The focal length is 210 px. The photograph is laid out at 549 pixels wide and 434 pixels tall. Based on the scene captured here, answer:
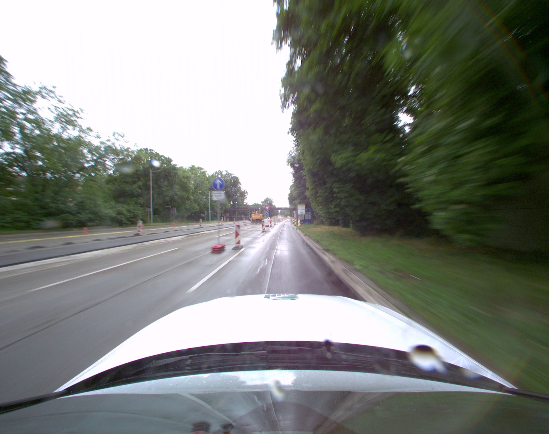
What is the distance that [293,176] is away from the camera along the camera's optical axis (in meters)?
52.5

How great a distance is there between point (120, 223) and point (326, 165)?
34359 mm

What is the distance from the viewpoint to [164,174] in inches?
1647

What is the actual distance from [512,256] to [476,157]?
4.73 m

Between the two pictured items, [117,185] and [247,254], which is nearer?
[247,254]

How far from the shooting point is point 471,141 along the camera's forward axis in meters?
4.20

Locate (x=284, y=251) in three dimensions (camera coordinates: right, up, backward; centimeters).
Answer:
(28, -161, -952)

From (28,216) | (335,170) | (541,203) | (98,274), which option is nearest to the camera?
(98,274)

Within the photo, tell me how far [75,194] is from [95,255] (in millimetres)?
21929

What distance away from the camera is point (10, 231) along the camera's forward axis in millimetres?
18773

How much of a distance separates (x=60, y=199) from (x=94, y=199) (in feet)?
23.9

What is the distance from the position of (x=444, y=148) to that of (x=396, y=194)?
4795mm

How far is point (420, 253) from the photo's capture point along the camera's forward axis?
268 inches

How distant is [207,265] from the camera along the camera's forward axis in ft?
22.0

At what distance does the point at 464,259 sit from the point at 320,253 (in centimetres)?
431

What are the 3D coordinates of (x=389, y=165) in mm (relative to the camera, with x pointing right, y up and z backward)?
(4348, 1945, -8014)

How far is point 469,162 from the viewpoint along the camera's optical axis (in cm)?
364

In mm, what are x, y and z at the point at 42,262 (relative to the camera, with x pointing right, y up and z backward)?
(-8834, -1716, -7686)

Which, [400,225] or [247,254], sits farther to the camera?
[400,225]

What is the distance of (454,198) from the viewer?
4.07 m

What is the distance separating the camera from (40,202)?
21262 millimetres

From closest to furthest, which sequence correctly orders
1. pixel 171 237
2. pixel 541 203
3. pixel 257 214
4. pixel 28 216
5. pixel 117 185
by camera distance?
pixel 541 203 < pixel 171 237 < pixel 28 216 < pixel 117 185 < pixel 257 214
